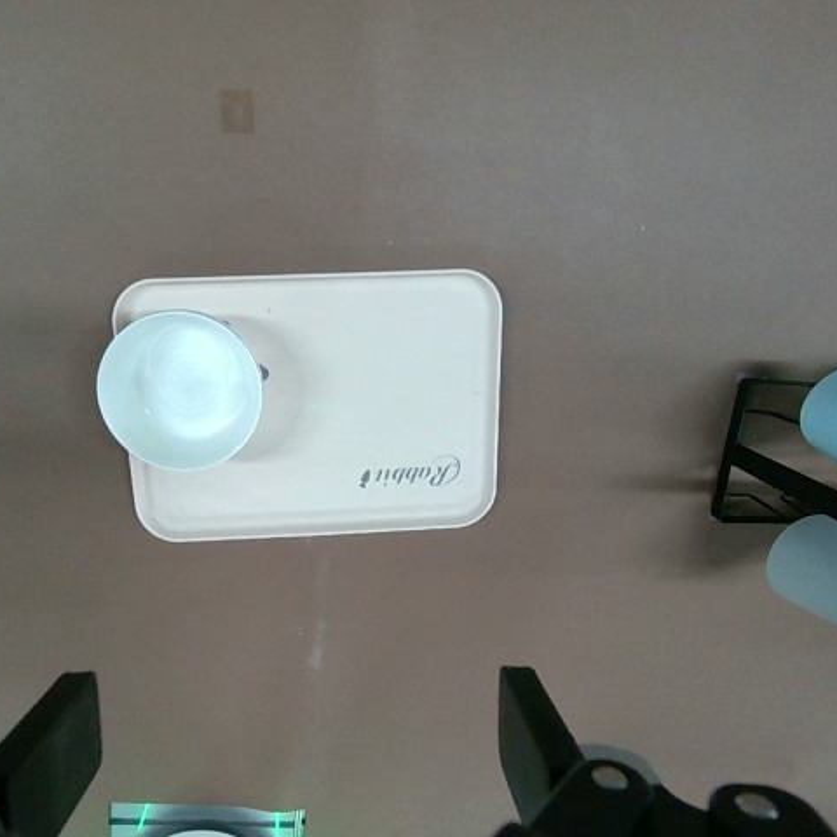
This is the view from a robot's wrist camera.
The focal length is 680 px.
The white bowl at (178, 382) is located 15.7 in from the end effector's fingertips.
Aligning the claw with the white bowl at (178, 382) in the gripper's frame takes 4.8 in left and 2.5 in up.
